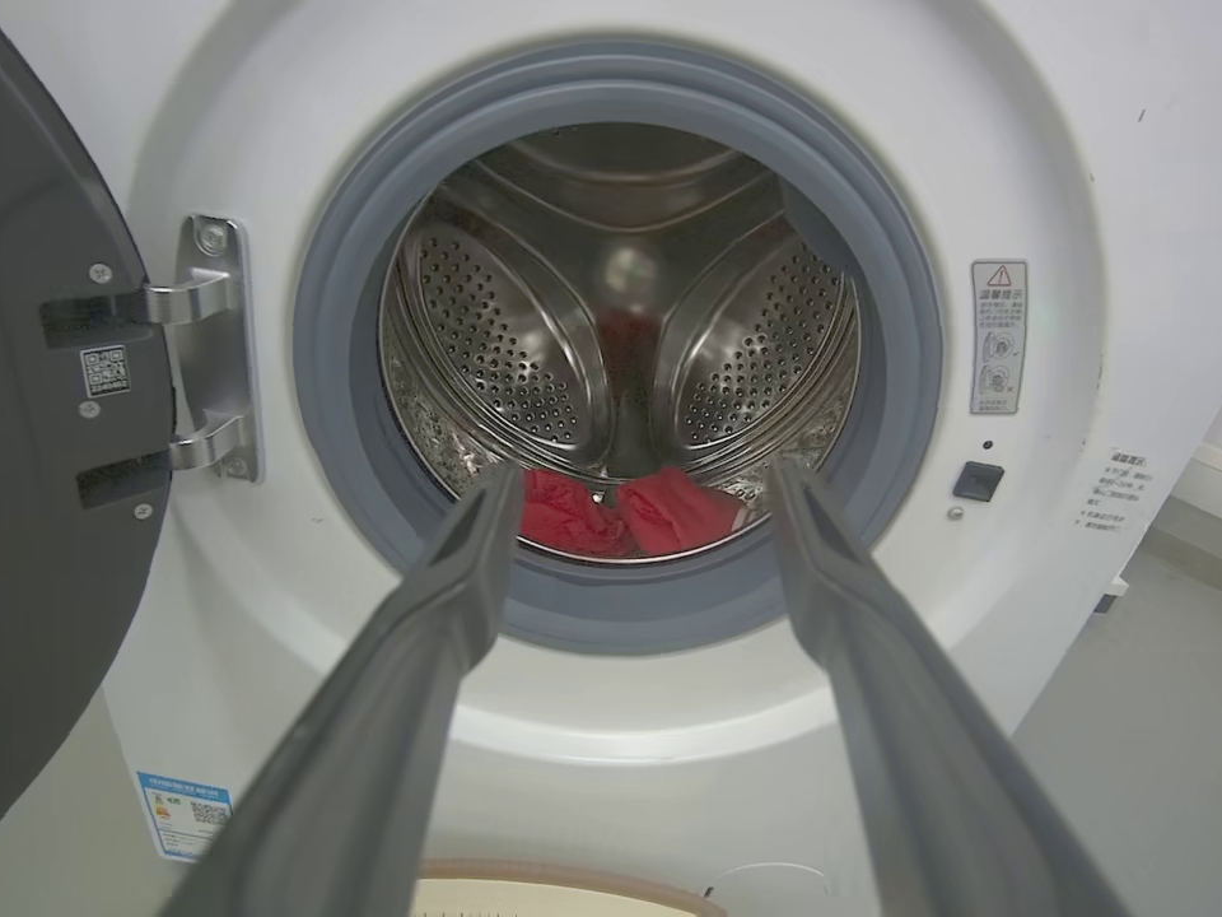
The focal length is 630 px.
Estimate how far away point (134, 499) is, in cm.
28.8
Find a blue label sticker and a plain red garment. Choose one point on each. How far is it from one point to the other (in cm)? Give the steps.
Blue label sticker: pixel (187, 806), depth ~ 46.2 cm
Plain red garment: pixel (680, 513), depth ~ 57.9 cm
Gap across the image ~ 43.7 cm
Depth gap = 57.9 - 46.2 = 11.7 cm
Distance = sqrt(gap across the image**2 + depth gap**2) = sqrt(43.7**2 + 11.7**2) = 45.2 cm
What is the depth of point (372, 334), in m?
0.356
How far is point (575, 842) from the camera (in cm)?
47.7
